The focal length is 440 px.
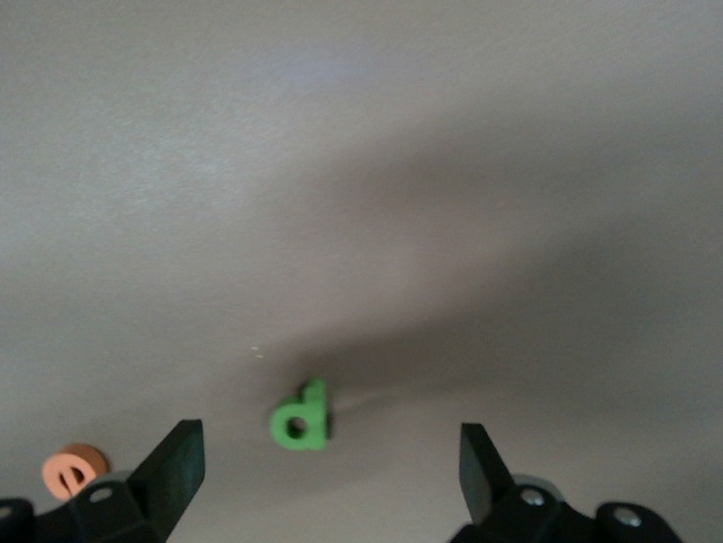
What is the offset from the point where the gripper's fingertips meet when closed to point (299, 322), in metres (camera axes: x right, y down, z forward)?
(-0.017, -0.038, 0.026)

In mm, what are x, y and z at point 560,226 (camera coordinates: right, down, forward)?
(80, -19, 177)

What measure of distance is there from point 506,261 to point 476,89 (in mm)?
69

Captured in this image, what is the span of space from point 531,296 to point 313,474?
13.1 cm

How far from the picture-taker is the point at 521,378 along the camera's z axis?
194 mm

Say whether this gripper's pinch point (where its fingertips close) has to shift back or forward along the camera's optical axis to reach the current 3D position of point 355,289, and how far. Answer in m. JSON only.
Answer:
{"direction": "forward", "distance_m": 0.021}

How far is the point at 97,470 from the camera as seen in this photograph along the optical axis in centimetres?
20.5

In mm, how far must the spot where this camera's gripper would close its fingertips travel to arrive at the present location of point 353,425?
41

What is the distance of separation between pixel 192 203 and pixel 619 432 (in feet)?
0.706

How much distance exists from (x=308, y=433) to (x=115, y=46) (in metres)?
0.174

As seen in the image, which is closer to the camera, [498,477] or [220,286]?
[498,477]

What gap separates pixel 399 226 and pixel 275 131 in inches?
2.42

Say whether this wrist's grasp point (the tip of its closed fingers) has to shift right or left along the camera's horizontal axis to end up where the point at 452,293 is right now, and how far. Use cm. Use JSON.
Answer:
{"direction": "right", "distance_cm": 4.8}

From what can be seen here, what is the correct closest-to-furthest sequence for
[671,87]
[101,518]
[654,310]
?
[101,518], [671,87], [654,310]

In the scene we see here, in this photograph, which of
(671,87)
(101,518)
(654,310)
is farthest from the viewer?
(654,310)

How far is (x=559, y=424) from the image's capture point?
0.200m

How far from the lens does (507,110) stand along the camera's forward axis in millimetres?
166

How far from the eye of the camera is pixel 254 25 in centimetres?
16.0

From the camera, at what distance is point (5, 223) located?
18.1 cm

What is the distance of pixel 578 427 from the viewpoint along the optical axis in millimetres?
200

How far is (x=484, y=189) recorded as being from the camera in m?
0.174

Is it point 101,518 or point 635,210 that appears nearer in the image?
point 101,518

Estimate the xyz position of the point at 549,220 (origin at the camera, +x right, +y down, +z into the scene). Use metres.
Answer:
(0.075, -0.022, 0.176)

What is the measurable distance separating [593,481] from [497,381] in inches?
2.87

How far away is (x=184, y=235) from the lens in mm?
181

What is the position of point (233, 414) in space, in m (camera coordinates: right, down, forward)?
(-0.061, 0.066, 0.202)

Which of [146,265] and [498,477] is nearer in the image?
[498,477]
